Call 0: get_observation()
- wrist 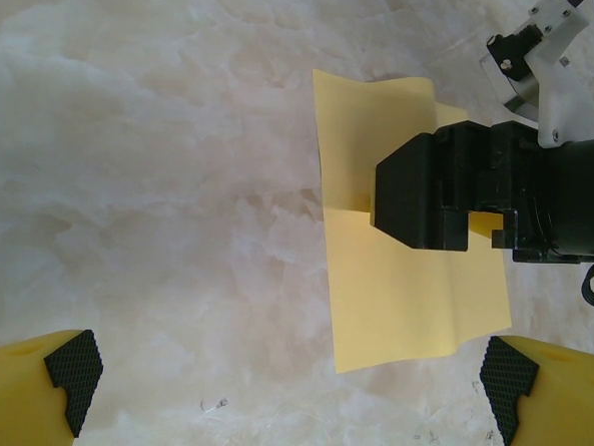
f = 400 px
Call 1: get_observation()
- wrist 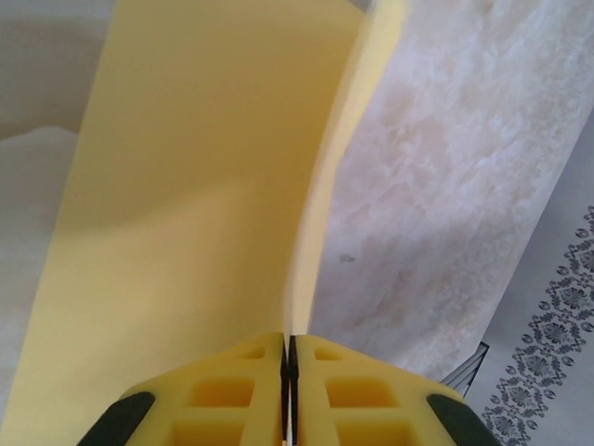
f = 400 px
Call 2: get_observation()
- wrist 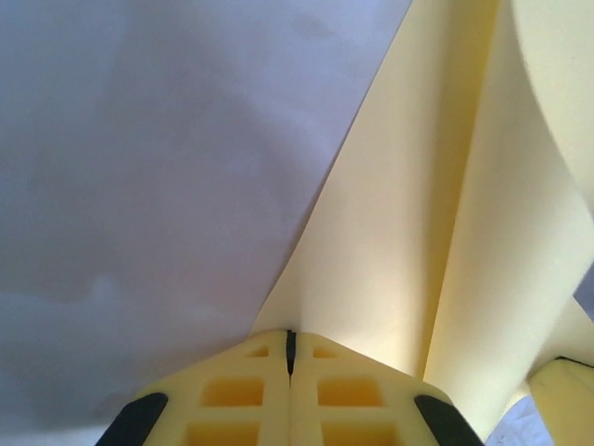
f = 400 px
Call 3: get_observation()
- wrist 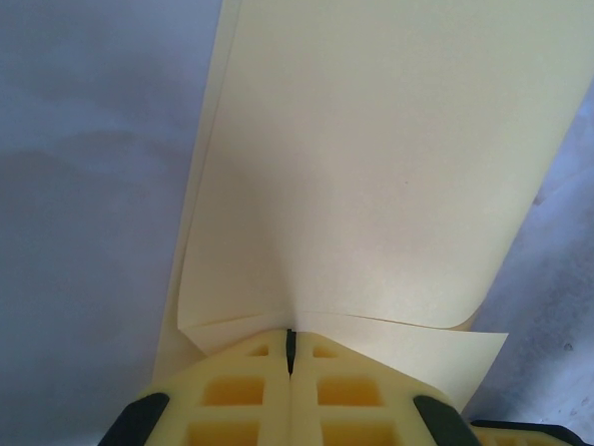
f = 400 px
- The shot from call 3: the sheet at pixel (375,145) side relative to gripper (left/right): Right.
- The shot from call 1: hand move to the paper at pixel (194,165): Left: 1.2 inches, up: 1.2 inches, forward: 1.9 inches.
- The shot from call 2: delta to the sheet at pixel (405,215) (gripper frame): Right: 1.0 inches, up: 1.2 inches, forward: 0.4 inches.
